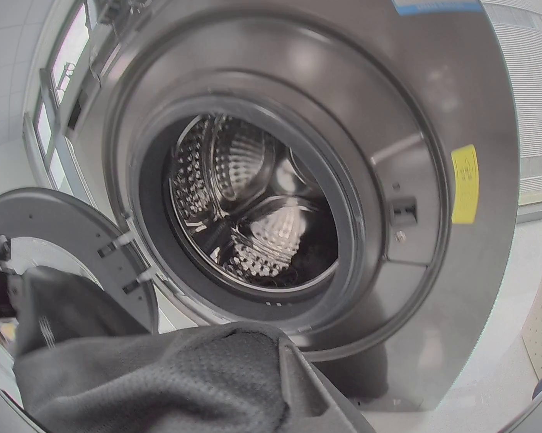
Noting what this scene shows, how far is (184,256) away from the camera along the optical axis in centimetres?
34.7

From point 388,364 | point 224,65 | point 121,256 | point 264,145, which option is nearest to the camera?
point 224,65

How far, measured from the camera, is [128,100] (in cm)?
19.7

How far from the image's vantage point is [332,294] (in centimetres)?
19.1

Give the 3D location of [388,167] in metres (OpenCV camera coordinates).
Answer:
(0.082, -0.035, 0.129)

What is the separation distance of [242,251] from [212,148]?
30.3 centimetres

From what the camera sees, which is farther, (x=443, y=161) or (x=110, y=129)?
(x=110, y=129)

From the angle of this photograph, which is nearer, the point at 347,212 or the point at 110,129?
the point at 347,212

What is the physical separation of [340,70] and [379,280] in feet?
0.573

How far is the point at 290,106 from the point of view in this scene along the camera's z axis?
0.139m

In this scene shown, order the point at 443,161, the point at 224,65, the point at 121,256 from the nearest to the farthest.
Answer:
the point at 443,161 < the point at 224,65 < the point at 121,256

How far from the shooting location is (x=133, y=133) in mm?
217

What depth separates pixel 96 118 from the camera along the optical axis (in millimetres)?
218

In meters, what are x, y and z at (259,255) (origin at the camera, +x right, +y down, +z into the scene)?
(-0.034, 0.114, 0.584)

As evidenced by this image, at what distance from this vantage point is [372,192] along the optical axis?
14.0cm

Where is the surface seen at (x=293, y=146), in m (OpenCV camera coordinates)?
(0.017, -0.053, 0.149)

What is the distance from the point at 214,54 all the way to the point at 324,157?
0.128 metres

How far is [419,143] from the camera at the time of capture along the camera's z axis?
11.0 centimetres

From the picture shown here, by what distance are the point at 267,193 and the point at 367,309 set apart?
0.372 metres

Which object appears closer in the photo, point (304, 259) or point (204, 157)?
point (304, 259)

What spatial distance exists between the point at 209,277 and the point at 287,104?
32.0cm

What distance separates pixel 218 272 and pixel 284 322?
0.580ft

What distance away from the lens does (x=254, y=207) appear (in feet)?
1.780
